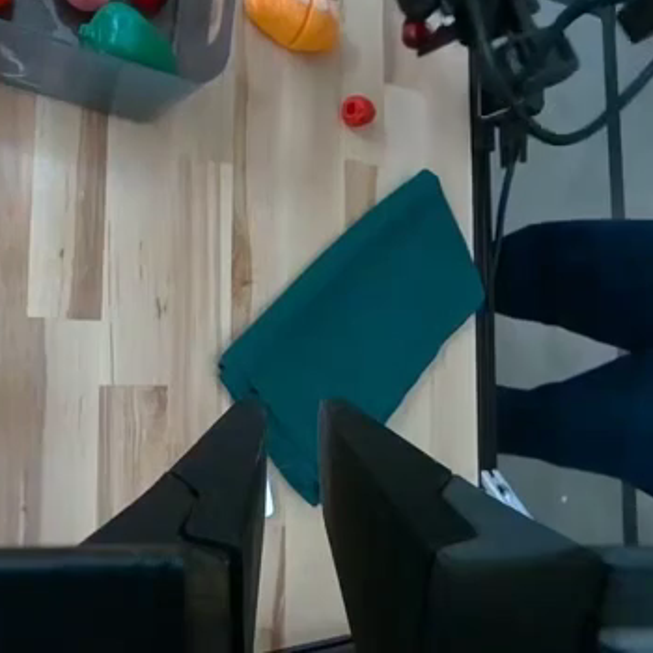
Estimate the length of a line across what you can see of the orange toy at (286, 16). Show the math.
Physical size ≈ 6.3 cm
Edges: (249, 16), (336, 16)
Size in pixels = 336 - 249 = 87 px
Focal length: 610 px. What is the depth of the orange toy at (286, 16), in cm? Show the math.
Distance from the camera = focal length × physical size / size in pixels = 610 × 6.3 / 87 = 44.2 cm
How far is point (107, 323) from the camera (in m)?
0.376
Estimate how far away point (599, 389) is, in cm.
70.9
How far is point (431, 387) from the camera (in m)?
0.485
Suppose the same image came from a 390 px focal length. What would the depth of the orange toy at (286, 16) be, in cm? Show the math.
Distance from the camera = focal length × physical size / size in pixels = 390 × 6.3 / 87 = 28.2 cm
